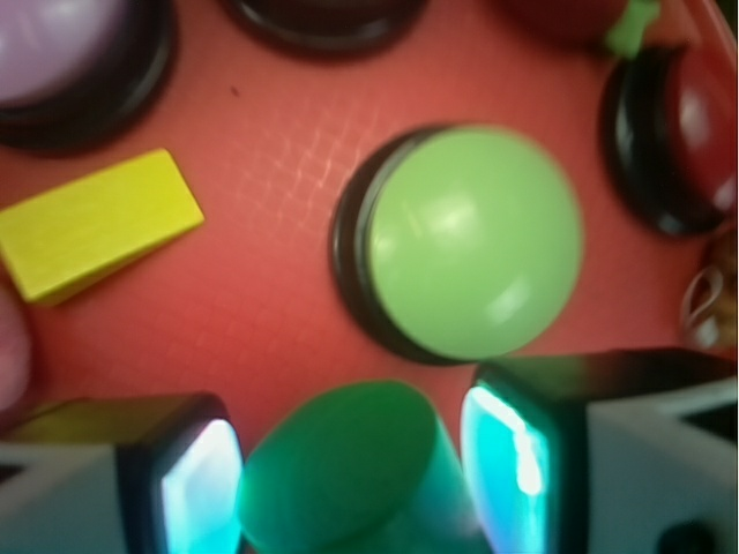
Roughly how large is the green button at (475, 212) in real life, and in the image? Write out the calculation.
Real size ≈ 7.1 cm
Edge pixels: (475, 128), (475, 359)
Apparent size = 359 - 128 = 231 px
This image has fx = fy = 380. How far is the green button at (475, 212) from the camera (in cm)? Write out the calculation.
Depth = focal length · real size / apparent size = 380 · 7.1 / 231 = 11.7 cm
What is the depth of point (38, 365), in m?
0.131
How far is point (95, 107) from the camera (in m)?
0.113
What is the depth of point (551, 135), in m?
0.153
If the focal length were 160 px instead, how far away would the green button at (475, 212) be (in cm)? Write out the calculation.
Depth = focal length · real size / apparent size = 160 · 7.1 / 231 = 4.9 cm
